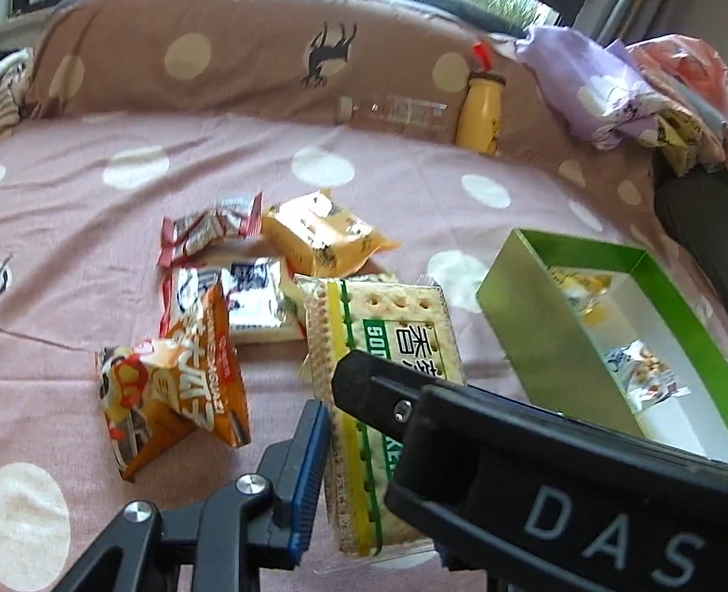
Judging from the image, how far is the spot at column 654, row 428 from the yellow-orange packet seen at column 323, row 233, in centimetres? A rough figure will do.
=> Around 33 cm
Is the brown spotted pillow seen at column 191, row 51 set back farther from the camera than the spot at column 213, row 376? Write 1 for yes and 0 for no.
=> 1
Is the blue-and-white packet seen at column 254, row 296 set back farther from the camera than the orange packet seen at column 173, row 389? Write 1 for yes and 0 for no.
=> 1
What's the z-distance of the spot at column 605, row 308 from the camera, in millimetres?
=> Around 358 mm
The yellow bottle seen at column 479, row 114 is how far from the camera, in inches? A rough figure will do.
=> Around 22 in
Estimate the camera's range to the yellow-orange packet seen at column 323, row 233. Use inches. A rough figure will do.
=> Around 11 in
